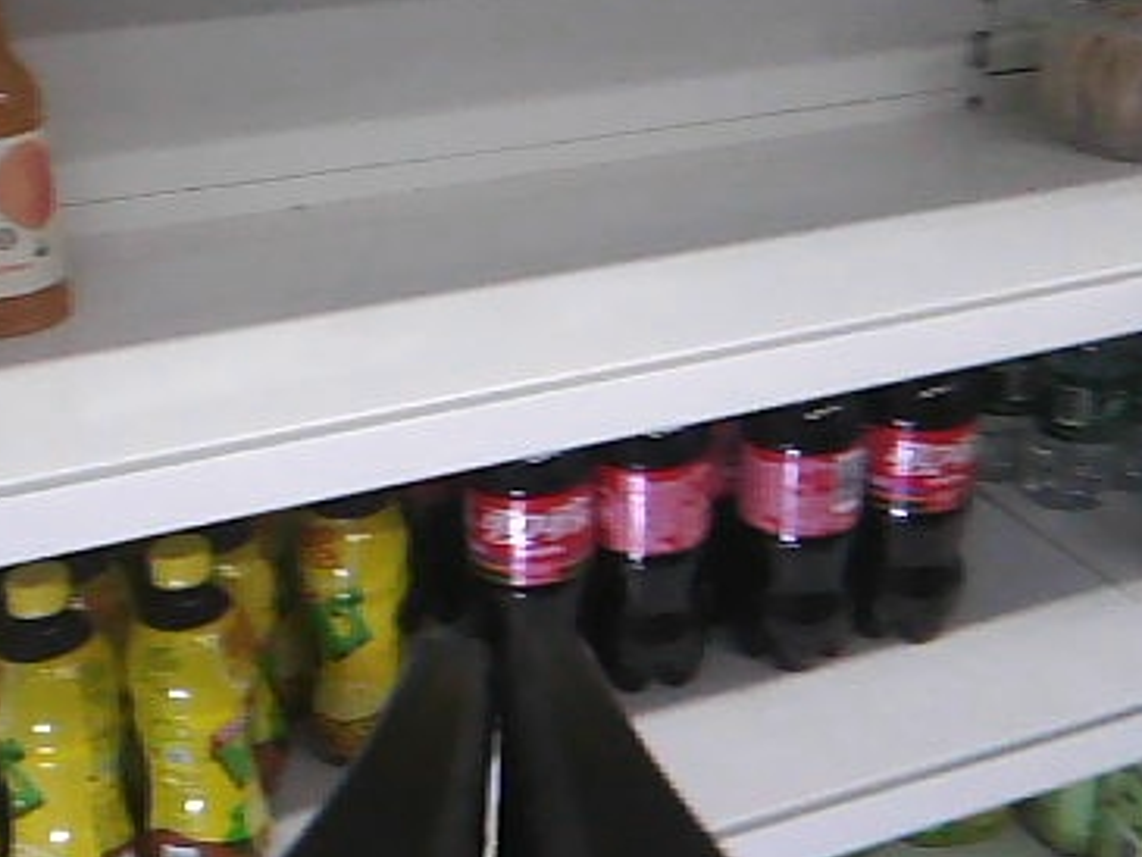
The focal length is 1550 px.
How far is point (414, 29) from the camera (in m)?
1.005
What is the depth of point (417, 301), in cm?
84.2
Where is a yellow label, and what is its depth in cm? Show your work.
Position in the image: (192, 677)
Edges: (141, 736), (250, 727)
Size in the image = √((250 - 141)² + (736 - 727)²) = 109 px
Real size ≈ 5.5 cm
Depth = focal length · real size / size in the image = 1550 · 5.5 / 109 = 78.2 cm
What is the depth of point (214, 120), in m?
0.977
